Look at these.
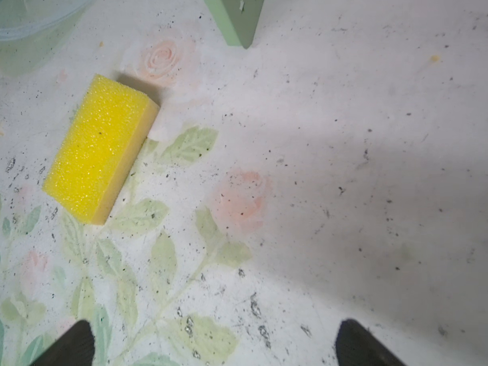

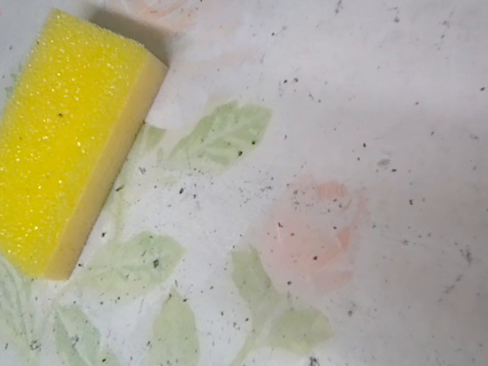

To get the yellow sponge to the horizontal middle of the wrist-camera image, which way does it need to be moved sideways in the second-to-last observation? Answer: Right
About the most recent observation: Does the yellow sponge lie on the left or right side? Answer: Left
